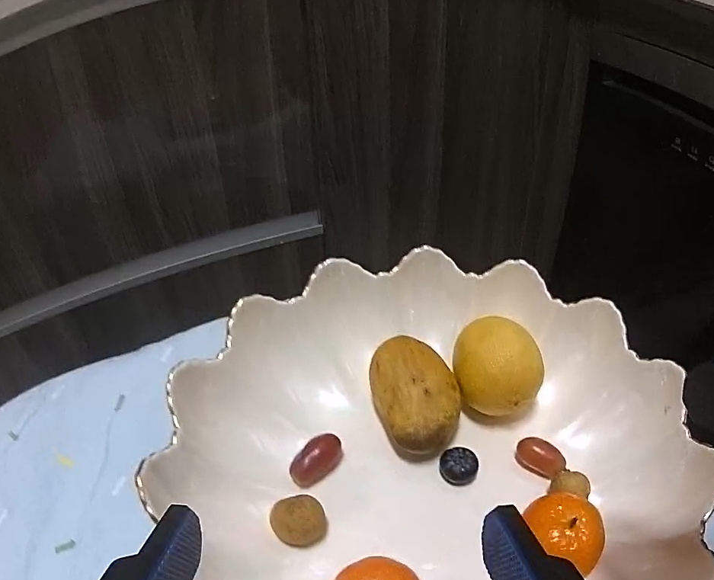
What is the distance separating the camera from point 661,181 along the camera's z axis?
0.51 m

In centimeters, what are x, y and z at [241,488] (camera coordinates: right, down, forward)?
(-6.0, 10.1, 22.0)

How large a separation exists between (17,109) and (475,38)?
0.55 m

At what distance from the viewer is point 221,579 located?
0.17 meters

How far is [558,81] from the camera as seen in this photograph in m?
0.62

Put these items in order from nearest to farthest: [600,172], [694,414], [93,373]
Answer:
[694,414], [93,373], [600,172]

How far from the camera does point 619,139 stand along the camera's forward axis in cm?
56.2

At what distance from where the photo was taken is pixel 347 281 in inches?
11.76

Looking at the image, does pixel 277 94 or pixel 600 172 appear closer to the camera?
pixel 277 94

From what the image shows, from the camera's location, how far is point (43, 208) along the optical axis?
0.45 meters

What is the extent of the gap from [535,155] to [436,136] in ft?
0.62

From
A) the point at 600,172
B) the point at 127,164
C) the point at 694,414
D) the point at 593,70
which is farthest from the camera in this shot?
the point at 600,172

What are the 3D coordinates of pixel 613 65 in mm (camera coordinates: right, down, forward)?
(345, -329, 524)

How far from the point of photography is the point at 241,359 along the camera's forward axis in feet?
0.85

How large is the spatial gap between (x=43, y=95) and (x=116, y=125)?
9.4 cm

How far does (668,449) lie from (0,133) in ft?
2.09

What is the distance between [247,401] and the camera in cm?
25.2

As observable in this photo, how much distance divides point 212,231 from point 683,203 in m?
0.60

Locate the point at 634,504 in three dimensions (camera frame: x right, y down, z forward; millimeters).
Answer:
(153, 107, 202)

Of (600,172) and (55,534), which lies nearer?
(55,534)

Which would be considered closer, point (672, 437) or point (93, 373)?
point (672, 437)

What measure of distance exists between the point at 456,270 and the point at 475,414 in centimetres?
9.3

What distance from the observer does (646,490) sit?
0.657 ft
